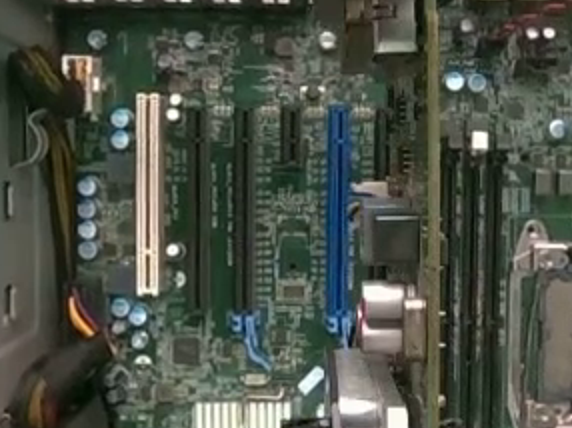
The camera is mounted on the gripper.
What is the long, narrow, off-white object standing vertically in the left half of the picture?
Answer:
It is an expansion slot.
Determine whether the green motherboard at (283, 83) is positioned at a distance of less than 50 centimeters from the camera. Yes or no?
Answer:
Yes.
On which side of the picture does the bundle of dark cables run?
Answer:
The left side.
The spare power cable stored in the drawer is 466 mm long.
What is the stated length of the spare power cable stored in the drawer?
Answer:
The spare power cable is 466 mm long.
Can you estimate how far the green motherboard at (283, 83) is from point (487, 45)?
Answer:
Around 9.1 centimeters.
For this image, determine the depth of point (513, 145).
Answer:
Around 34.5 centimeters.
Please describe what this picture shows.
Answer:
The picture shows the inside of a computer case, with a green circuit board carrying white, black and blue slots, small capacitors, and dark cables along the left side.
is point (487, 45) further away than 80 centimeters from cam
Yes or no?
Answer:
No.
